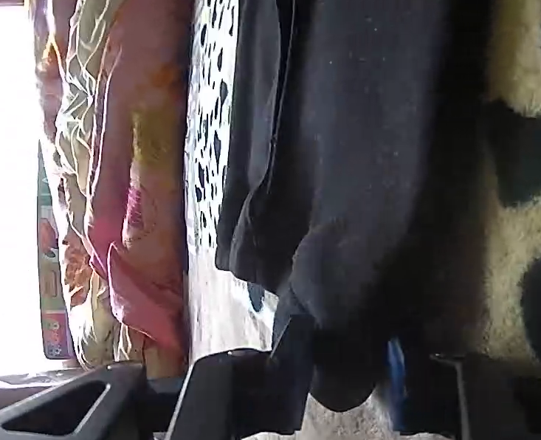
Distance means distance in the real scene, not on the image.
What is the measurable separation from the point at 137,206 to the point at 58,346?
1.120 metres

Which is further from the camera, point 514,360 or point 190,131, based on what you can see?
point 190,131

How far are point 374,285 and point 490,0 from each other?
72 mm

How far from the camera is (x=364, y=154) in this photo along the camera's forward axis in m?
0.144

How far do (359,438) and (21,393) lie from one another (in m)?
1.735

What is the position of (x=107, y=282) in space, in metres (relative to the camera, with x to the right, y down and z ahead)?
(-0.310, 0.117, 1.002)

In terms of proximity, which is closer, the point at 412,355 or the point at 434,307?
the point at 412,355

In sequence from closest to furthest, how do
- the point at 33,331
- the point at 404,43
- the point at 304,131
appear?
the point at 404,43 → the point at 304,131 → the point at 33,331

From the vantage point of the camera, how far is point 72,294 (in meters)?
1.295

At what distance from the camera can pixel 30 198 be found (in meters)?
1.793

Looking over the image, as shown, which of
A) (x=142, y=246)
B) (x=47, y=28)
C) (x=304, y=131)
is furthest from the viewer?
(x=47, y=28)

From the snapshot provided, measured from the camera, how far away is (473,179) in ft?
0.374

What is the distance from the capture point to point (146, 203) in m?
0.865

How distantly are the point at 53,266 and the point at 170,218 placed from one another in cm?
106.4

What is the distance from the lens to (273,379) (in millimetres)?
105

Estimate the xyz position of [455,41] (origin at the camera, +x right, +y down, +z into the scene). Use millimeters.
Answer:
(40, -39, 110)

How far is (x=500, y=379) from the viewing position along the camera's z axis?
0.086 m

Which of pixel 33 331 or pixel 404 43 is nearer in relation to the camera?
pixel 404 43

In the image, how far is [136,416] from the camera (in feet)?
0.299

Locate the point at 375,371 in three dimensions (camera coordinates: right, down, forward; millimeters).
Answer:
(28, 41, 143)

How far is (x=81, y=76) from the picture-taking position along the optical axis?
0.945 metres

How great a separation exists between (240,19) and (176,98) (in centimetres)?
53.4

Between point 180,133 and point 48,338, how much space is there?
1.235 metres
